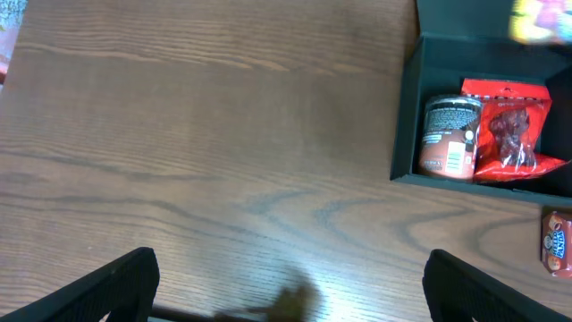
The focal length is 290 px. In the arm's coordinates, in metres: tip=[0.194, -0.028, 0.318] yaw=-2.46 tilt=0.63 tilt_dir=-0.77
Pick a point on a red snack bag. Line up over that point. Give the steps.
Red snack bag: pixel (517, 102)
Going straight down, the gripper lands at: (306, 223)
Offset right in the picture ≈ 0.277 m
Offset up in the picture ≈ 0.160 m
Picture right, in the arm's axes = (cos(yaw), sin(yaw)) = (cos(-2.46), sin(-2.46)) = (-0.777, -0.630)
Picture up, in the arm's axes = (-sin(yaw), cos(yaw)) = (0.630, -0.777)
Move = offset right × picture right + offset up × picture up = 0.277 × (-0.777, -0.630) + 0.160 × (0.630, -0.777) = (-0.114, -0.299) m
New position = tip + move = (0.194, -0.028) + (-0.114, -0.299) = (0.080, -0.327) m
Distance to move = √((-0.114)² + (-0.299)²) = 0.320 m
Lined up already (within 0.02 m)? 0.320 ≥ 0.02, so no
